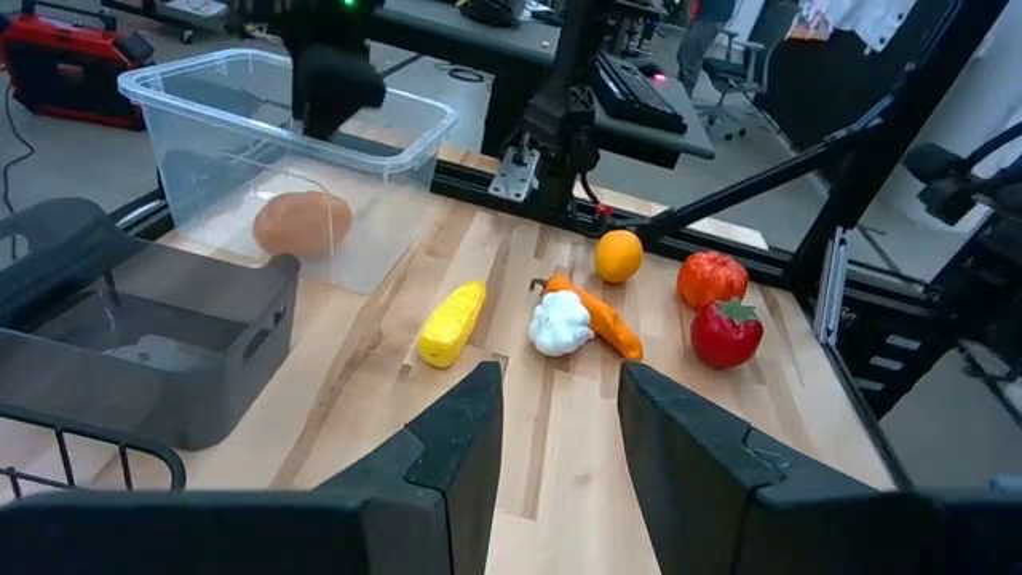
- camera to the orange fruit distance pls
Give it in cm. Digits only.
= 60.2
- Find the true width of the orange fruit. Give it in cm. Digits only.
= 5.6
